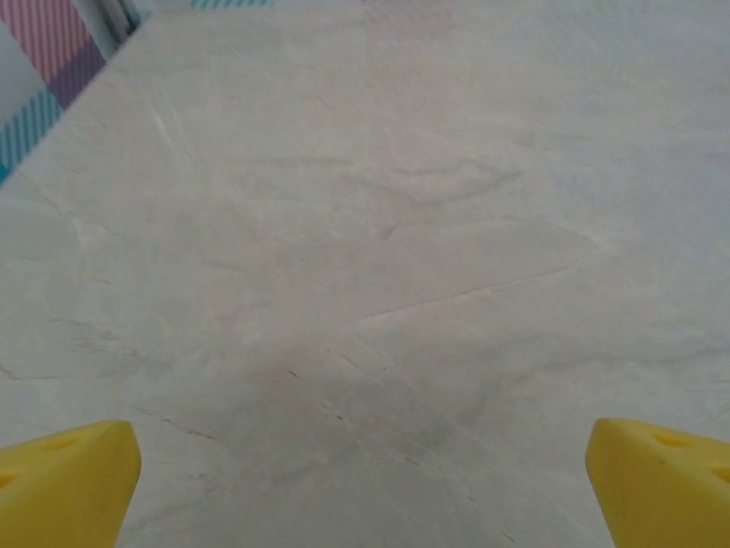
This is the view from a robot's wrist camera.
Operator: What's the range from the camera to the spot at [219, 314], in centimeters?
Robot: about 21.2 centimeters
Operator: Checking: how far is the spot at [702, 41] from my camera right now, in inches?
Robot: about 12.5 inches
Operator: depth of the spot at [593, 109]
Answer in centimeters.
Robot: about 28.2 centimeters
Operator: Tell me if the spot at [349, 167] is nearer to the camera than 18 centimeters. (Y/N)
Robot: N
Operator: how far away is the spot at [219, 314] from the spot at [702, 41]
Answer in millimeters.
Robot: about 377 millimeters
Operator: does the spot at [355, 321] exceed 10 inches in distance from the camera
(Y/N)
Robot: N
